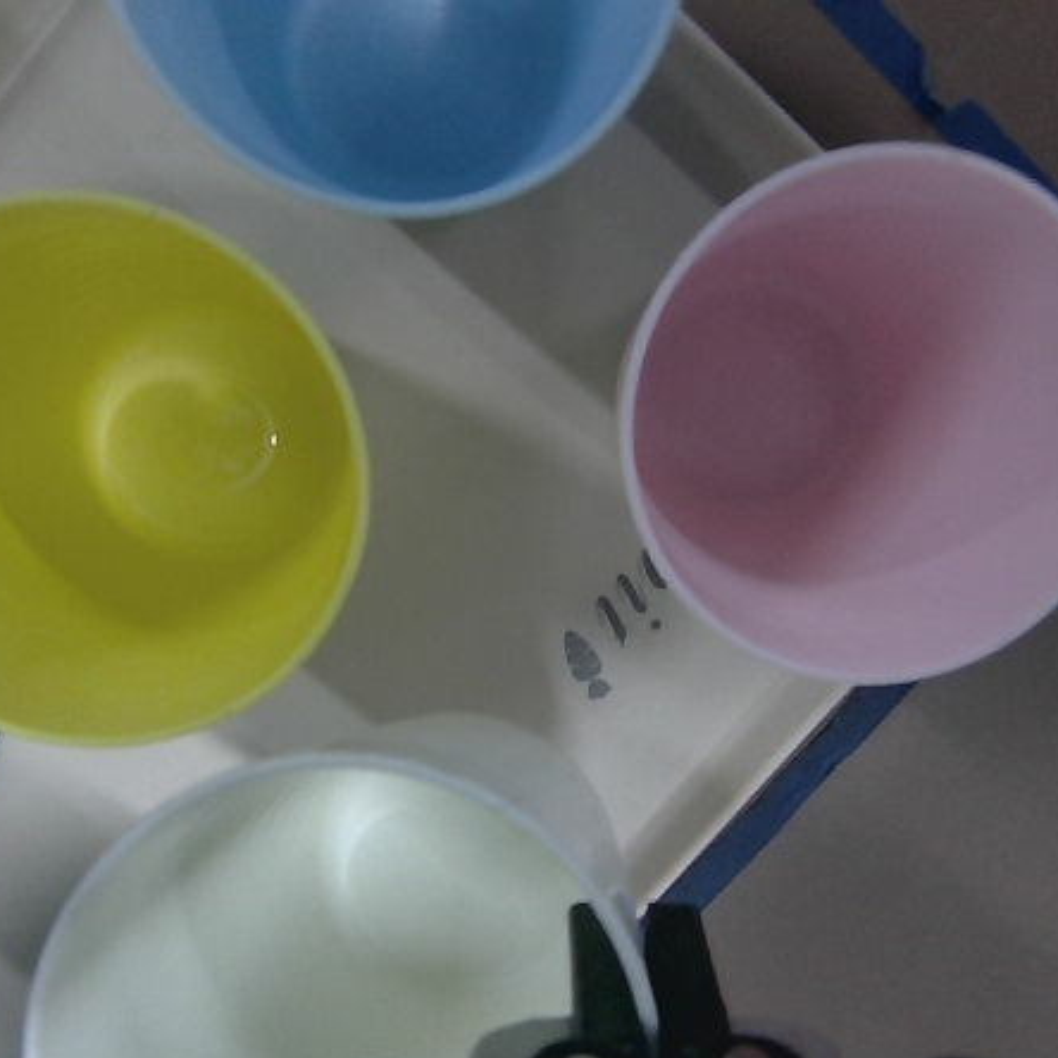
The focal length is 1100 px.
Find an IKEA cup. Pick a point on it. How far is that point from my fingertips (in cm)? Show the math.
Where the fingertips would meet: pixel (632, 971), depth ≈ 16.0 cm
IKEA cup: pixel (82, 451), depth ≈ 21.6 cm
Forward = object depth - fingertip depth = 21.6 - 16.0 = 5.6 cm
Right of the fingertips ≈ -10.4 cm
Down from the fingertips ≈ -8.2 cm
Distance = sqrt(forward^2 + right^2 + down^2) = sqrt(5.6^2 + (-10.4)^2 + (-8.2)^2) = 14.4 cm
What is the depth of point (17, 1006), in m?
0.250
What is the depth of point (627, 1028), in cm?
12.4
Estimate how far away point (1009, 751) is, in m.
0.257
